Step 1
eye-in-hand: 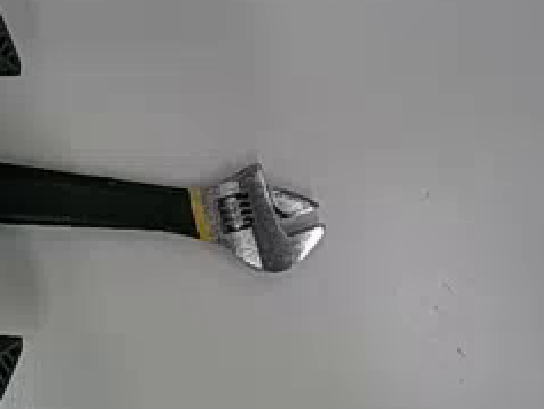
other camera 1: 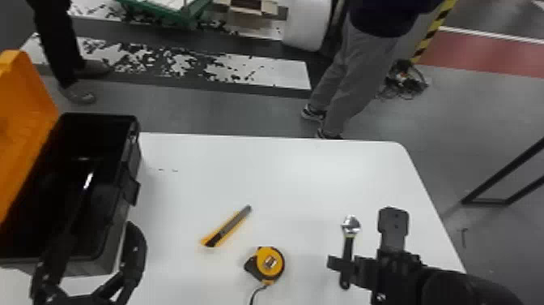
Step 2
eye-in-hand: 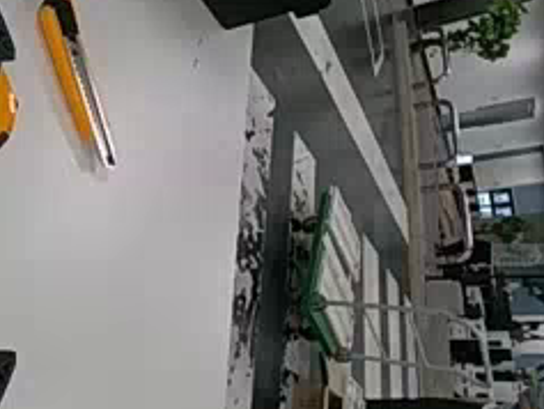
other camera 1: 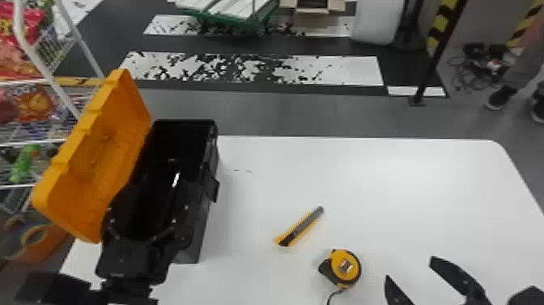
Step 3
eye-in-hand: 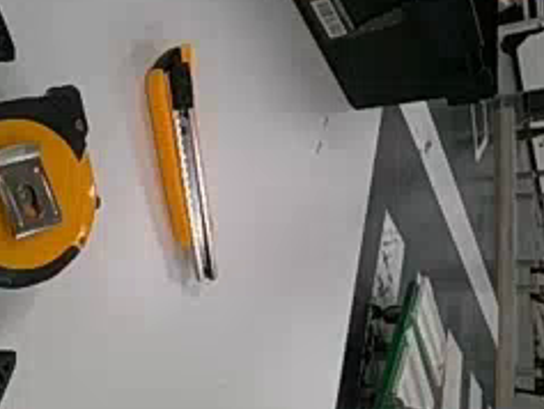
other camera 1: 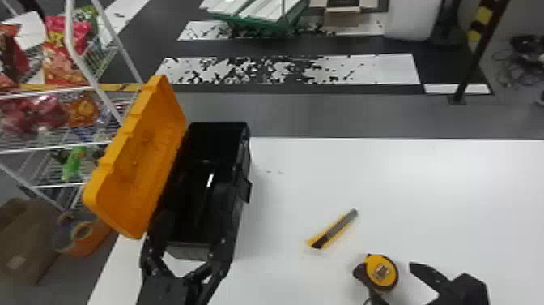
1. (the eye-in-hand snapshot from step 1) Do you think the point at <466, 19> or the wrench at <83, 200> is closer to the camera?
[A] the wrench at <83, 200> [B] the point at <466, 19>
[A] the wrench at <83, 200>
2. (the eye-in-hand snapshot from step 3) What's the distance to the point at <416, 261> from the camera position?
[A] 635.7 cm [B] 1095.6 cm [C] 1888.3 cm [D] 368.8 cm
[D] 368.8 cm
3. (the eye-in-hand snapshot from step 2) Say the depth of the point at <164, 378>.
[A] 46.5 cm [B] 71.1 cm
[A] 46.5 cm
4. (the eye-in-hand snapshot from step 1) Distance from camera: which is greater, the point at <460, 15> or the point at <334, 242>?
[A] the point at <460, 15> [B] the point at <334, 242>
[A] the point at <460, 15>
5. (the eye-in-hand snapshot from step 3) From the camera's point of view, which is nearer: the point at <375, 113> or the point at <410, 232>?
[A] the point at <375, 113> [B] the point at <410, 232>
[A] the point at <375, 113>
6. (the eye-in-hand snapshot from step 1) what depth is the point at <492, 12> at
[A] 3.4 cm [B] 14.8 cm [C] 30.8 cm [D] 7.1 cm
[C] 30.8 cm
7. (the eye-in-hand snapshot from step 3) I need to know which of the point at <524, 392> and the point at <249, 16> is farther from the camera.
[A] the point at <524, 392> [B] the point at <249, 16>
[A] the point at <524, 392>
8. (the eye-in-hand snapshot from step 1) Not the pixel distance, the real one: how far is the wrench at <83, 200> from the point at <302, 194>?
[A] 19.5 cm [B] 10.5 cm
[B] 10.5 cm
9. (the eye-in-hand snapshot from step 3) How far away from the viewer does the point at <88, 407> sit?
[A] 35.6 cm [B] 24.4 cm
[B] 24.4 cm
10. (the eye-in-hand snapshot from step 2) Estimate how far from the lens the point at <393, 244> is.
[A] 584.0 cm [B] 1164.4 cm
[A] 584.0 cm
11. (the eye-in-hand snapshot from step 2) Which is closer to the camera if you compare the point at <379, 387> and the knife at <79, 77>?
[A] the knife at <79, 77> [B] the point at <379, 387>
[A] the knife at <79, 77>
